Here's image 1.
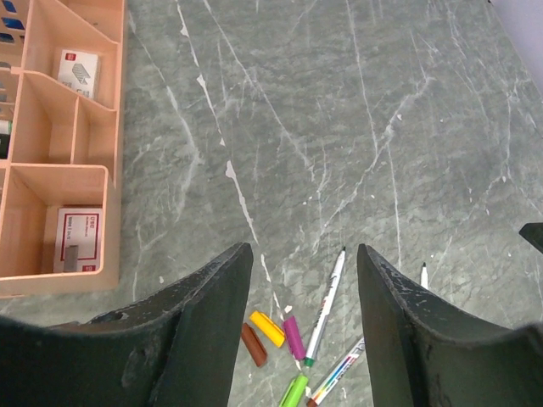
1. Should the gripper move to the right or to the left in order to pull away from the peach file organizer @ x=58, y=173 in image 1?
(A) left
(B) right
(B) right
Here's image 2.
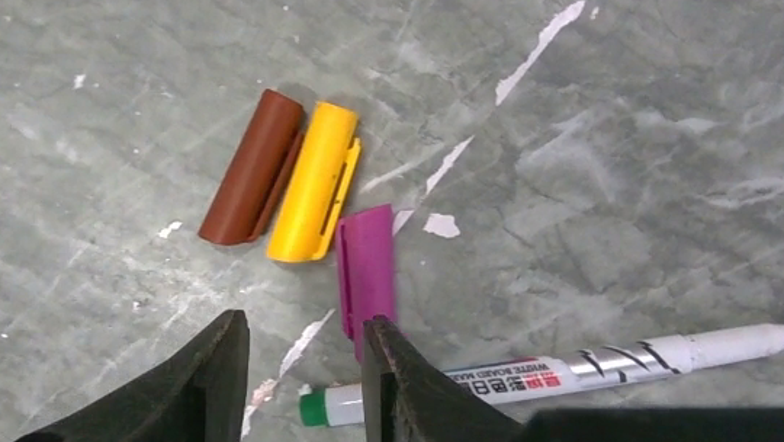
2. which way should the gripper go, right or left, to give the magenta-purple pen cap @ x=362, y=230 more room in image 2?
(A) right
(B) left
(B) left
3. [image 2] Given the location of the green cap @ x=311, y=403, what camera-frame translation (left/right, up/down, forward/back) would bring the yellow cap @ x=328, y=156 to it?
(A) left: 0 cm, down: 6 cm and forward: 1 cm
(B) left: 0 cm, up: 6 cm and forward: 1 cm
(A) left: 0 cm, down: 6 cm and forward: 1 cm
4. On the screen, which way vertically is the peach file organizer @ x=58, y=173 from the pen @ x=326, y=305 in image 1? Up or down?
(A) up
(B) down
(A) up
